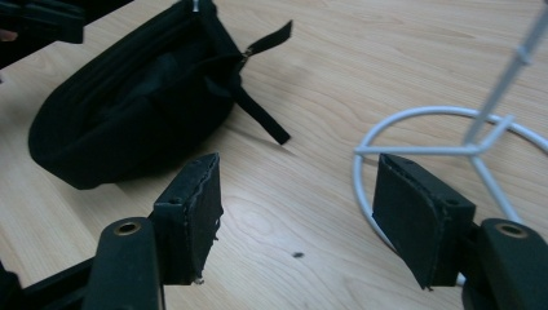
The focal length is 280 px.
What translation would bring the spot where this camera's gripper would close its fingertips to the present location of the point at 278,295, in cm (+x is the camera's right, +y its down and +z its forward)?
(-0.6, 7.4, 4.7)

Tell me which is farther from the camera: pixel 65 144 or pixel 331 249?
pixel 65 144

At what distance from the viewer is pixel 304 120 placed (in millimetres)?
241

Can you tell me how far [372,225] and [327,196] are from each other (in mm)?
34

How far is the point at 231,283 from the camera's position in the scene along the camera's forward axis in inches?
6.59

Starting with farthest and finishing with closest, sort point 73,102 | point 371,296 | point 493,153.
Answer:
1. point 73,102
2. point 493,153
3. point 371,296

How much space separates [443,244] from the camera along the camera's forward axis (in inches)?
2.66

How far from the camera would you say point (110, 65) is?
0.27 m

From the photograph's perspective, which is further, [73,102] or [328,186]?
[73,102]

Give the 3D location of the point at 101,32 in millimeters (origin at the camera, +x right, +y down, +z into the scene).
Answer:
(-253, -179, 410)

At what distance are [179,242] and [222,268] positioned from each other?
0.12m

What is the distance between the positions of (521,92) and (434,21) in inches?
5.02

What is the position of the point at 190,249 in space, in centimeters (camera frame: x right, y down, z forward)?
(-2.0, 2.3, 6.8)

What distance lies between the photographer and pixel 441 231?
67 mm

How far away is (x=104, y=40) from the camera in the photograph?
1.289 feet

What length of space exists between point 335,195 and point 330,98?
99 millimetres

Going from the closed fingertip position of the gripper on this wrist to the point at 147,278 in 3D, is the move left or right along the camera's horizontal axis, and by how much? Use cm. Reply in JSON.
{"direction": "left", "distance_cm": 3.2}

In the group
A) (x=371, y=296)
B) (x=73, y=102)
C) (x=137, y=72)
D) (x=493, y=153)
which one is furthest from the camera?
(x=137, y=72)

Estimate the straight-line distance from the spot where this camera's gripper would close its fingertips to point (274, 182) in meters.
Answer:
0.10

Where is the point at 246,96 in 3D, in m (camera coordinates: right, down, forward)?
(-0.021, -0.044, 0.213)

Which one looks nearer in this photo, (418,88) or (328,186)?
(328,186)

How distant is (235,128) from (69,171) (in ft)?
0.41

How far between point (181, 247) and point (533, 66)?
31.8 cm

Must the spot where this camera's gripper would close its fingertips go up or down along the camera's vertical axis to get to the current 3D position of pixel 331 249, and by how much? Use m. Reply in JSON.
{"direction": "down", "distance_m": 0.052}

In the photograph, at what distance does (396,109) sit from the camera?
0.23 metres

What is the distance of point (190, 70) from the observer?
0.18 metres

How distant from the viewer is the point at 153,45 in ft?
0.91
